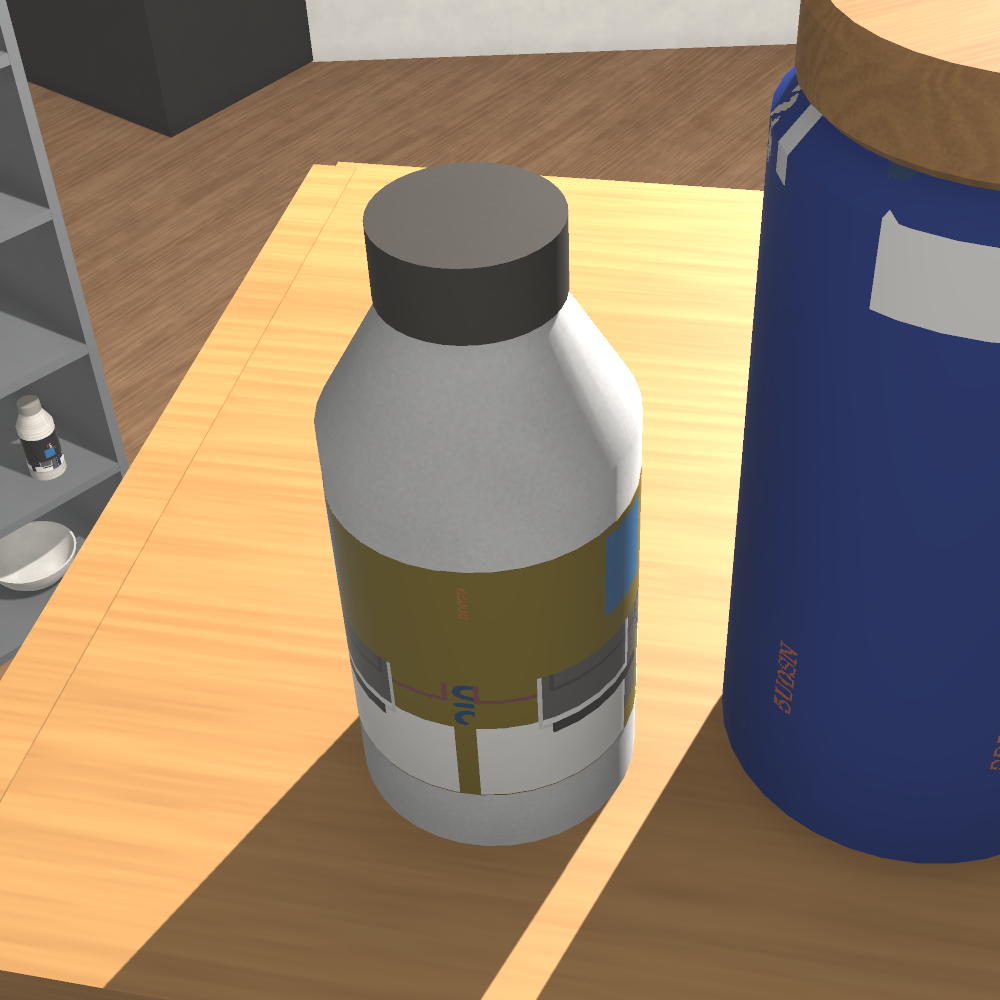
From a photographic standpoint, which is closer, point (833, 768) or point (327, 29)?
point (833, 768)

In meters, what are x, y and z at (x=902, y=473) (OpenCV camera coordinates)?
(0.056, -0.004, 0.212)

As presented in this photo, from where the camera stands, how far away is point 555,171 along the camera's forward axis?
309.5cm

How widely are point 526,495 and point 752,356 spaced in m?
0.04

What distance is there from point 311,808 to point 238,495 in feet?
0.31

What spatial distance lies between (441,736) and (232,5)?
324.5 centimetres

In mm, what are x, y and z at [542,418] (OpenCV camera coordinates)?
(6, -12, 224)

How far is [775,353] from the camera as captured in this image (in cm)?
22.3

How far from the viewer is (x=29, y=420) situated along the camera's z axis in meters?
2.03

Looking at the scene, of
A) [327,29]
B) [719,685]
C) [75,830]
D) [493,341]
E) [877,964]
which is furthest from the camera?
[327,29]

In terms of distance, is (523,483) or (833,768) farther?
(833,768)

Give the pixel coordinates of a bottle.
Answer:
(484, 513)

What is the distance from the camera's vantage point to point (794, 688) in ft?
0.83

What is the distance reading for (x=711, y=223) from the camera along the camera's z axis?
1.436ft

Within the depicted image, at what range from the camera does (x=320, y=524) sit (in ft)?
1.14

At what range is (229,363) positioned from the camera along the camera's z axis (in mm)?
395

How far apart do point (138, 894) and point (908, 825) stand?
0.14 m

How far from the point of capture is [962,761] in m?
0.25
